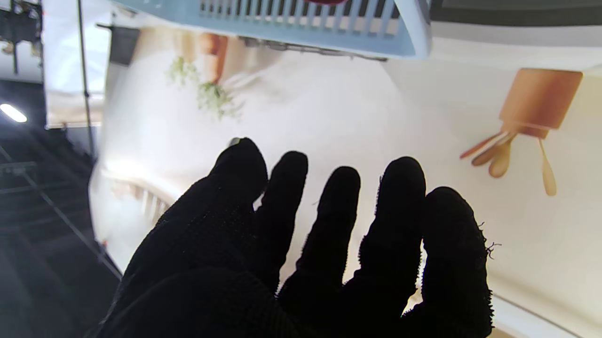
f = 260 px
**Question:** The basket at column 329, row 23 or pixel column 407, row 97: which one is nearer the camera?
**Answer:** the basket at column 329, row 23

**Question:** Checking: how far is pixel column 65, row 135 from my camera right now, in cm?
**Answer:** around 420.2 centimetres

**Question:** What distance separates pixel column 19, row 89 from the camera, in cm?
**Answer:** around 326.1 centimetres

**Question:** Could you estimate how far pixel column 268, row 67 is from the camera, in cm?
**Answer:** around 65.3 centimetres

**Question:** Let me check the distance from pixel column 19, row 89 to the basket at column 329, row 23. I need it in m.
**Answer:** around 4.713 metres

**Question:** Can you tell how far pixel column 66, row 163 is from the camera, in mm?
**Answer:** around 3846 millimetres

